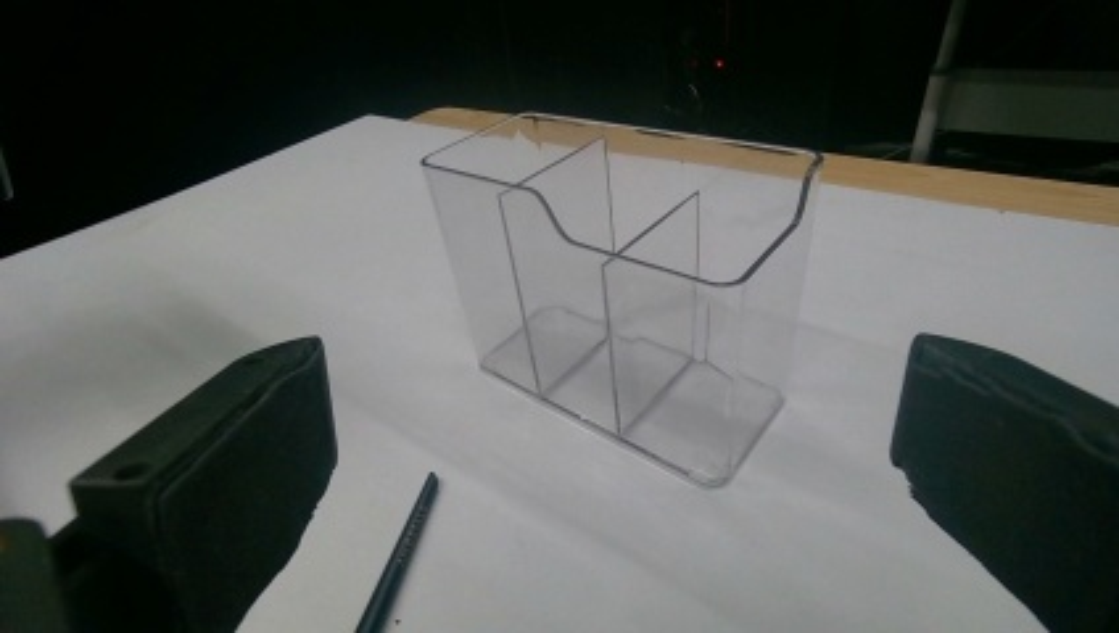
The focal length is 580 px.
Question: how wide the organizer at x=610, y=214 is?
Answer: 5.1 inches

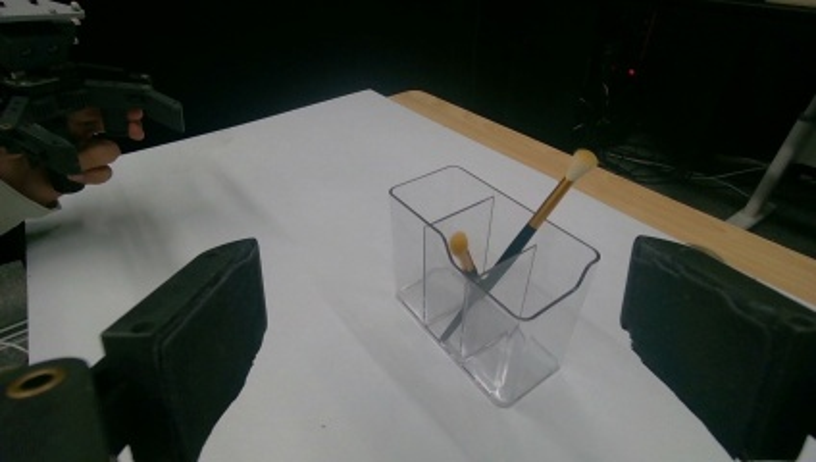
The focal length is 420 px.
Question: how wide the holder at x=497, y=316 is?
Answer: 5.3 inches

